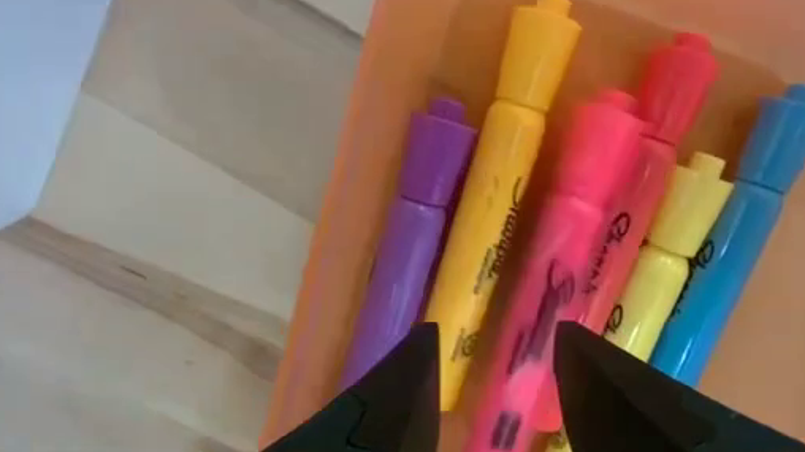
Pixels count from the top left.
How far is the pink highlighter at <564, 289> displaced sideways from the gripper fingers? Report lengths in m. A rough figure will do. right: 0.02 m
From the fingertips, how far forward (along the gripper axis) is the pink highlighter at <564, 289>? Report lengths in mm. 37 mm
